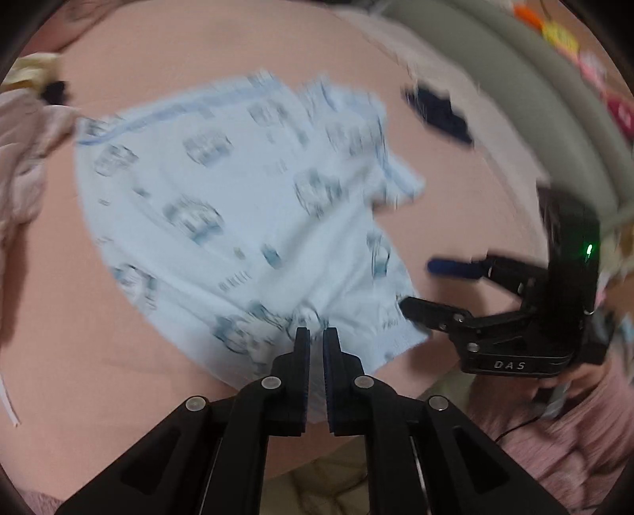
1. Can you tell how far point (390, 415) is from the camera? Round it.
2 in.
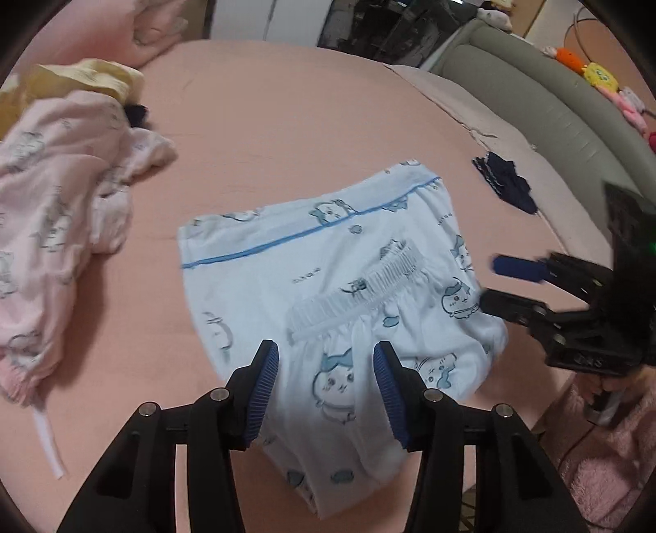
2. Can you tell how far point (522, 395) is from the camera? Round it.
9 in.
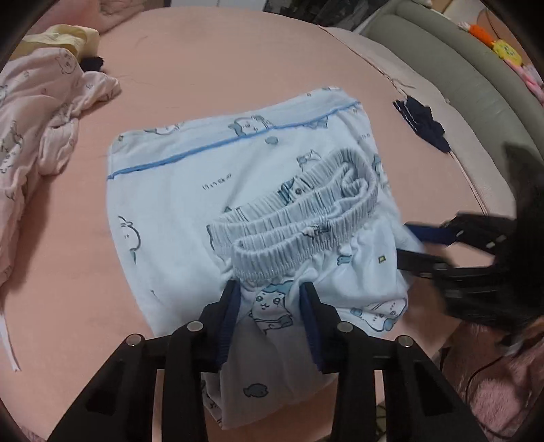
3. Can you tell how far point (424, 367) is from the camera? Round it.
2 in.
